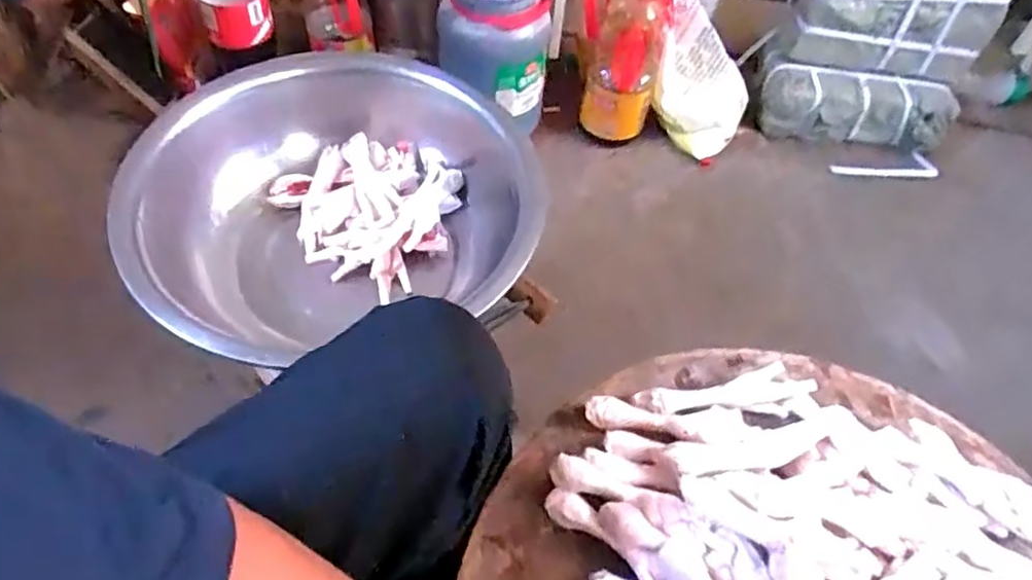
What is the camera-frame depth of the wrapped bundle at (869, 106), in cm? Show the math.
Edge pixels: (753, 99), (958, 116)
Real size across the view ≈ 35.2 cm
Size in pixels = √((958 - 753)² + (116 - 99)²) = 206 px
Focal length ≈ 680 px
Depth = focal length · real size / size in pixels = 680 · 35.2 / 206 = 116.2 cm
